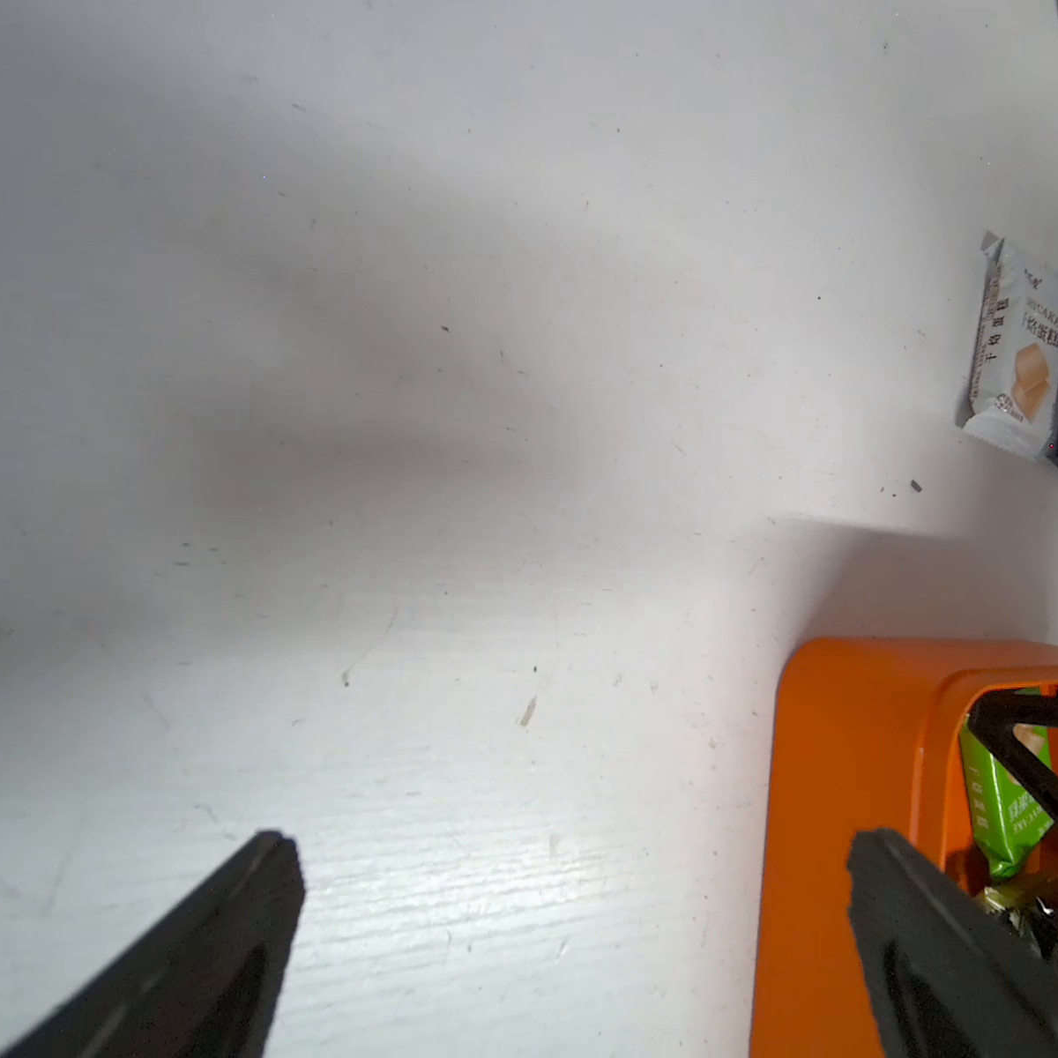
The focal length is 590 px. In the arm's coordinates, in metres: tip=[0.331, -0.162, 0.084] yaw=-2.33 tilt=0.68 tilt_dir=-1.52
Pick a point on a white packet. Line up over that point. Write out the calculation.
White packet: at (1025, 302)
Where the gripper would land: (448, 722)
Gap right in the image ≈ 0.255 m
Gap up in the image ≈ 0.139 m
Image right, in the arm's axes = (cos(yaw), sin(yaw)) = (cos(-2.33), sin(-2.33)) = (-0.688, -0.725)
Image up, in the arm's axes = (-sin(yaw), cos(yaw)) = (0.725, -0.688)
Move = gap right × image right + gap up × image up = 0.255 × (-0.688, -0.725) + 0.139 × (0.725, -0.688) = (-0.075, -0.281) m
New position = tip + move = (0.331, -0.162) + (-0.075, -0.281) = (0.256, -0.443) m
Distance to move = √((-0.075)² + (-0.281)²) = 0.291 m
Lined up before the move (within 0.02 m)? 0.291 ≥ 0.02, so no
